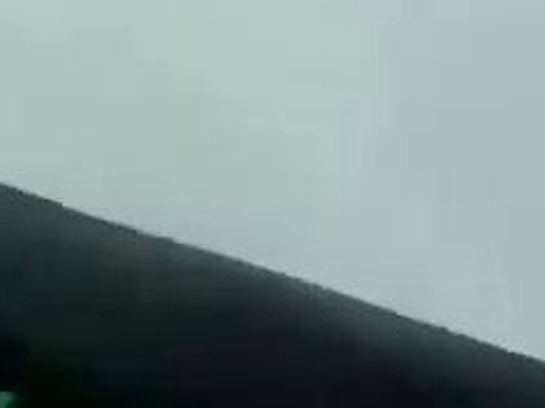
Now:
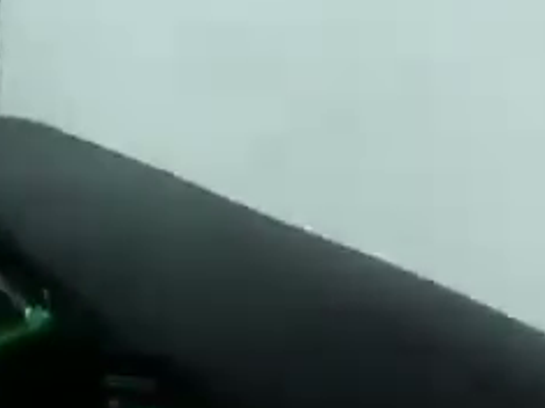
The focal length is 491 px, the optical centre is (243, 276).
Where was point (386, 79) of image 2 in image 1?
[210, 84]
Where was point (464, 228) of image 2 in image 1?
[289, 215]
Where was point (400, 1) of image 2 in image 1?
[225, 10]
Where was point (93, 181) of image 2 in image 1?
out of view
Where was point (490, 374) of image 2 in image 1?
[319, 340]
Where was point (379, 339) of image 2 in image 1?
[211, 318]
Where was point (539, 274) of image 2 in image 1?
[363, 251]
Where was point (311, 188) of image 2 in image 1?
[144, 191]
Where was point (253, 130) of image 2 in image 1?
[88, 140]
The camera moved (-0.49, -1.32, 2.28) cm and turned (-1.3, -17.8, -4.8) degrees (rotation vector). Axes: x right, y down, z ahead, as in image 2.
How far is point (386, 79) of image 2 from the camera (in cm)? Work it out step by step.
In image 1: (210, 84)
Lens distortion: too large to triangulate
Estimated depth ≈ 33.3 cm
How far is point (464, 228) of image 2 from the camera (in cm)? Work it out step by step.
In image 1: (289, 215)
Lens distortion: too large to triangulate
Estimated depth ≈ 32.7 cm
